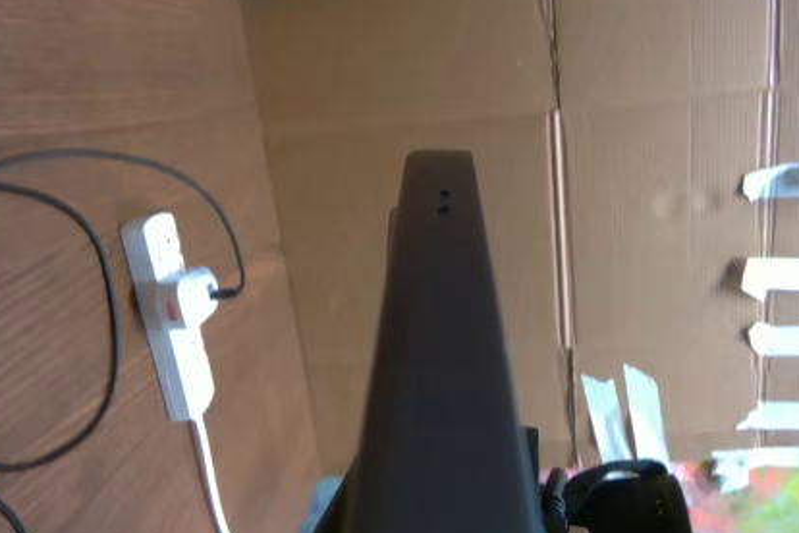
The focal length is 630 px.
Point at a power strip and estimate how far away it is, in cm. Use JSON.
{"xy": [172, 288], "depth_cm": 56.9}
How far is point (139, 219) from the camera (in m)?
0.580
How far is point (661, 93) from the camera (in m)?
0.877
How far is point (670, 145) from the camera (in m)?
0.894
